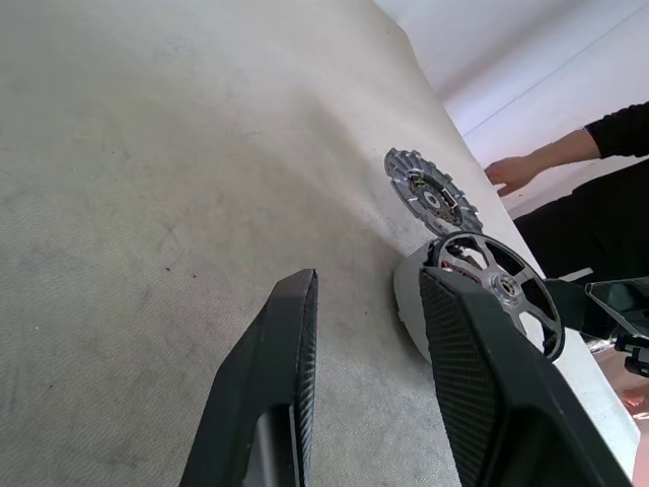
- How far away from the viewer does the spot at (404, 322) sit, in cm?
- About 21.6 centimetres
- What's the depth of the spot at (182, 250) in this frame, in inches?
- About 5.5 inches
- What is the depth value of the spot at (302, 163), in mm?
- About 230 millimetres
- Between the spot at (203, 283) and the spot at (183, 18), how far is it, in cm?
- About 16.2 centimetres
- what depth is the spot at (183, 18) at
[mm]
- About 216 millimetres
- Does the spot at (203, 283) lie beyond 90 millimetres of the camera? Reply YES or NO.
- YES
